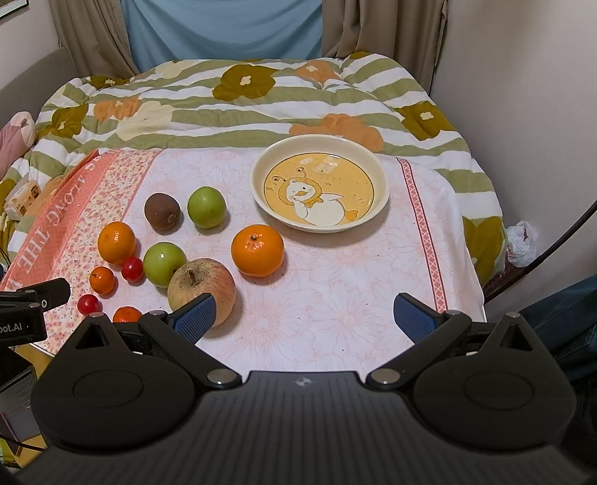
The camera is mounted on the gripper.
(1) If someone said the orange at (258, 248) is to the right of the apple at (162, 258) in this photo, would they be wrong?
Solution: No.
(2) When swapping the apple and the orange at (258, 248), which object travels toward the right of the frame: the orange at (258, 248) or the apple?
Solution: The apple.
